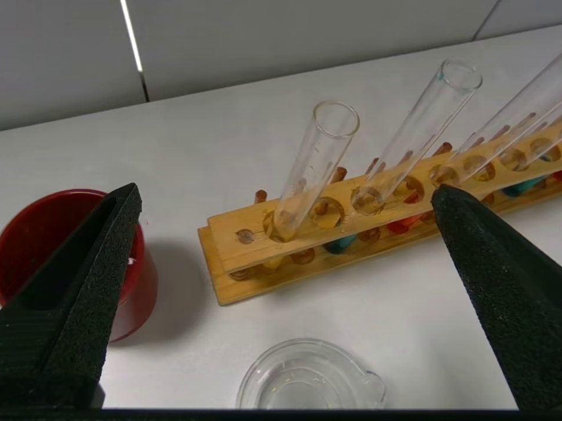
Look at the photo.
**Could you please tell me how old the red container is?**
Sorry, I can't tell from the photo.

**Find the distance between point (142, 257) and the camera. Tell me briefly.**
Close to 215 mm.

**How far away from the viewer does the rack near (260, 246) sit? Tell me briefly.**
Estimated at 222 mm.

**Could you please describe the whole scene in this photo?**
A wooden rack holding clear tubes stands on a white surface, with a red round container to the left and a clear shallow dish in front. Two dark gripper fingers reach in from the sides, and pale panels form the background.

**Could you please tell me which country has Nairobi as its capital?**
Kenya.

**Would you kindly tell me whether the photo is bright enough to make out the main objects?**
Yes, the lighting is adequate and the main objects are clearly visible.

